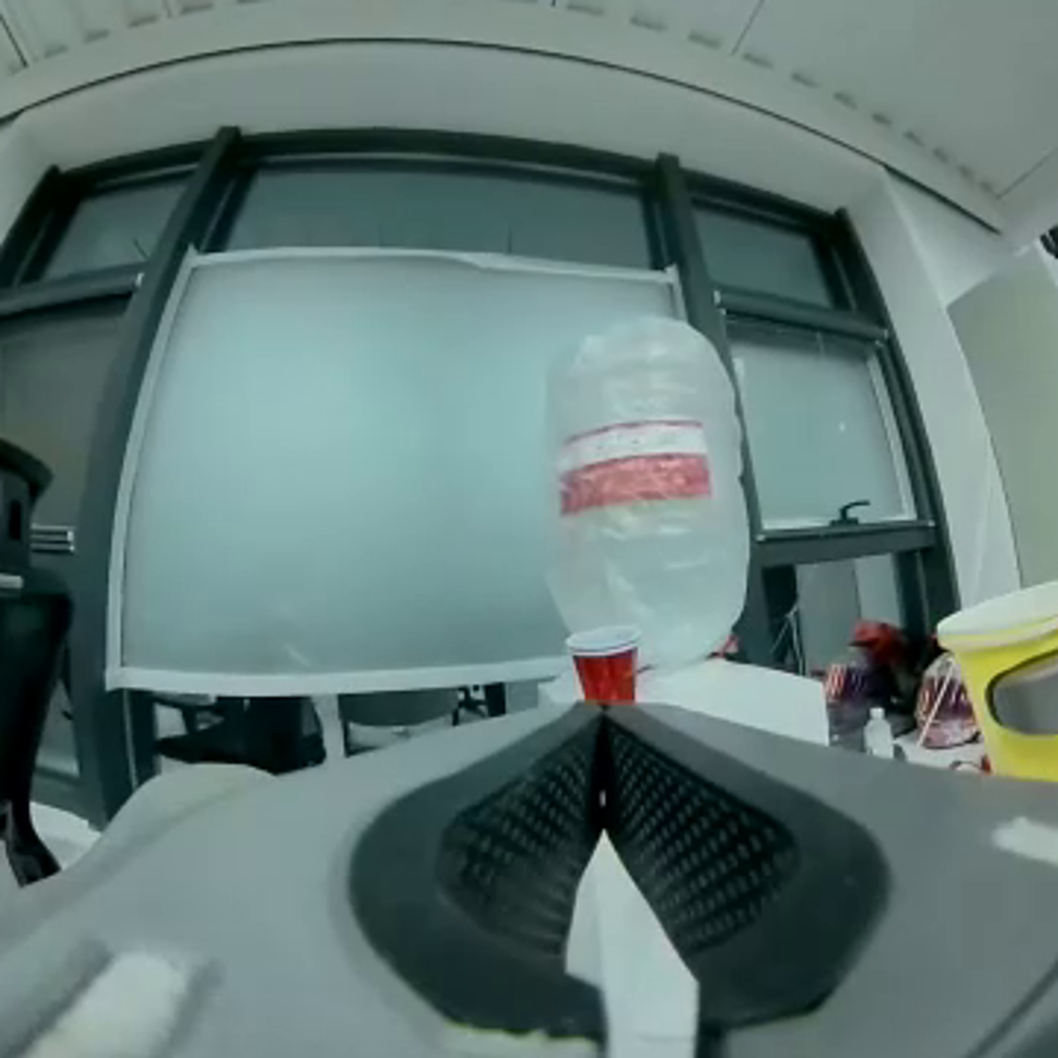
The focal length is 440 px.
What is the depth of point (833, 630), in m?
1.699
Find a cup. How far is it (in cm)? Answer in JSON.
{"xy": [601, 653], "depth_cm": 39.5}
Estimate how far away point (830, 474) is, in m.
1.410
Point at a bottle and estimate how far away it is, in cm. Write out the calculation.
Location: (648, 430)
Opposite edges: (646, 668), (651, 318)
Span in the image = sqrt((651 - 646)**2 + (668 - 318)**2) = 350 px
True span ~ 42.5 cm
Distance = focal length * true span / span in the image = 440 * 42.5 / 350 = 53.4 cm
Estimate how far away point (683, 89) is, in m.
1.264
